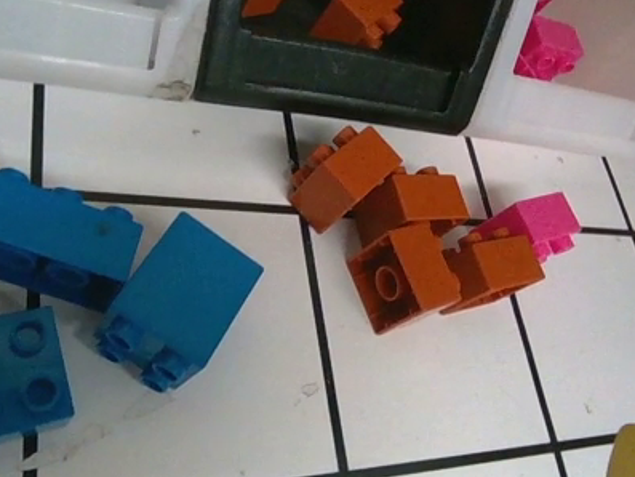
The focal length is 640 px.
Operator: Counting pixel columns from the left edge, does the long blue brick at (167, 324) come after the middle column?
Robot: No
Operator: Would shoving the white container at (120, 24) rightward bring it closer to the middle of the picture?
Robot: Yes
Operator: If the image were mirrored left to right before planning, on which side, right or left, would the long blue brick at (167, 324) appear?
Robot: Right
